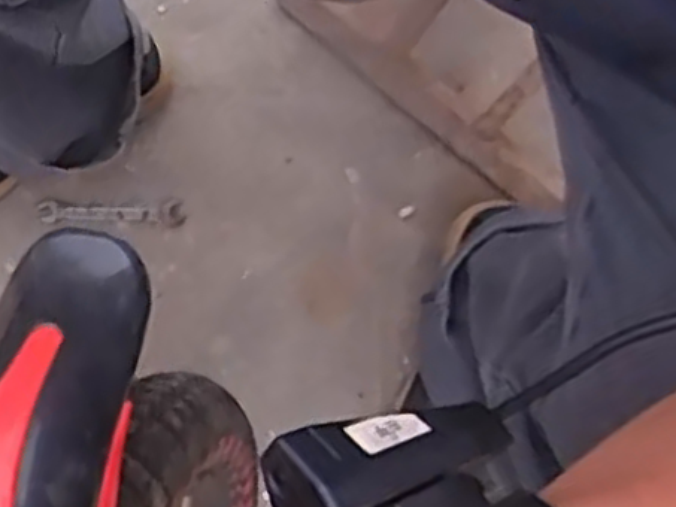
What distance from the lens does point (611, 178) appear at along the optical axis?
1.453 ft

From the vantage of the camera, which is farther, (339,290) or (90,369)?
(339,290)

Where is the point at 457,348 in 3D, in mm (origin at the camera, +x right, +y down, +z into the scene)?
(78, 65, 702)

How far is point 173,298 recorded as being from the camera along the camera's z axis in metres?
0.77

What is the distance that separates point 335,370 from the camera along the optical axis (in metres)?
0.80

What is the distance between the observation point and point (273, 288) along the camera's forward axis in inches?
31.27

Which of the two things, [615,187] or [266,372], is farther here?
[266,372]

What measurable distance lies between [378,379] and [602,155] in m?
0.40

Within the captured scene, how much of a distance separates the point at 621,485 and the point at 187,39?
621mm

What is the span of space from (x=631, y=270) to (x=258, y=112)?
0.46 m

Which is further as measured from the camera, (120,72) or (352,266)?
(352,266)

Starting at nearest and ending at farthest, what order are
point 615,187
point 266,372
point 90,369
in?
point 90,369 → point 615,187 → point 266,372

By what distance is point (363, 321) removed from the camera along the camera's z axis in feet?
2.64

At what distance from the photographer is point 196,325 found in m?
0.77

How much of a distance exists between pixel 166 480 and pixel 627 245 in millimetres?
210

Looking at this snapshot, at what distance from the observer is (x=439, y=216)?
83.8 cm

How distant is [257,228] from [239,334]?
0.09m

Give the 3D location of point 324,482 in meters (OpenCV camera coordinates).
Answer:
(-0.005, 0.064, 0.276)

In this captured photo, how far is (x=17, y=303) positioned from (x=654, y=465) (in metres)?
0.20

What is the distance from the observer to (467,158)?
83.3 cm

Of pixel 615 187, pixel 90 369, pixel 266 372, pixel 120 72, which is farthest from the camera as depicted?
pixel 266 372

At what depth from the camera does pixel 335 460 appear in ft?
0.93

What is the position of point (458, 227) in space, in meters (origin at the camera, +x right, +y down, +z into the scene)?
(0.093, -0.022, 0.826)
